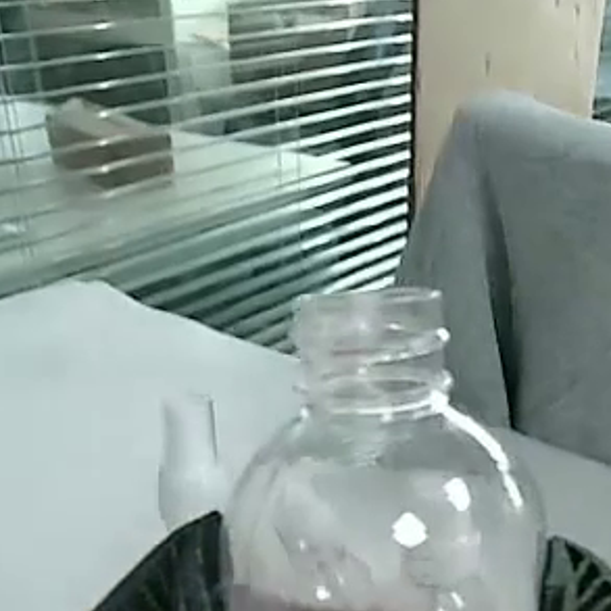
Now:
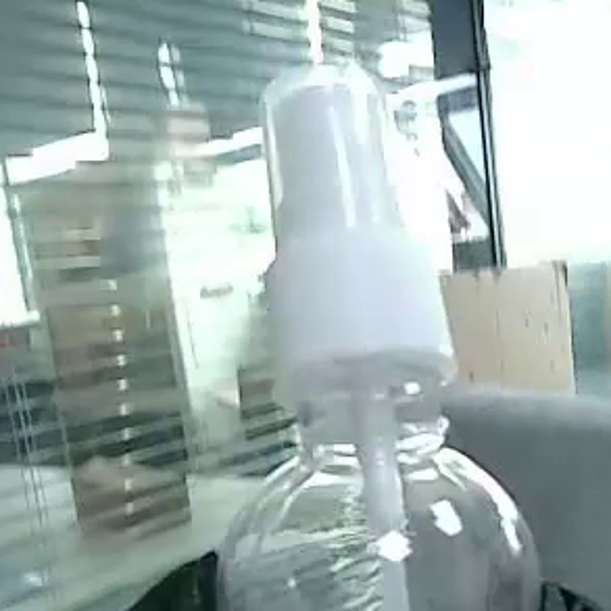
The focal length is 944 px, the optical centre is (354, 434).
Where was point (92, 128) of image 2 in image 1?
out of view
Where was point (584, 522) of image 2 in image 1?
[597, 263]
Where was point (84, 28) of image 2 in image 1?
out of view
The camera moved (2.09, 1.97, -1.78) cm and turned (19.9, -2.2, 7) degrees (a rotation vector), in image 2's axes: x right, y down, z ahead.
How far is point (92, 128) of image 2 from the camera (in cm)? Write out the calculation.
In image 1: out of view, so can't triangulate
Estimated depth ≈ 88.0 cm
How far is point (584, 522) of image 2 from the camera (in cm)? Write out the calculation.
In image 1: (597, 263)
Lens distortion: small
With the camera's turn undone = (597, 263) rotated by (-19.9, 2.2, -7) degrees = (632, 562)
Shift in x = 632 - 584 = 48 px
Pixels from centre = 632 - 354 = 278 px
Depth = (focal length · move right - pixels from centre · move ahead) / shift = (944 · 2.09 - 278 · (-1.78)) / 48 = (1972.96 - (-494.84)) / 48 = 2467.8 / 48 = 51.4 cm
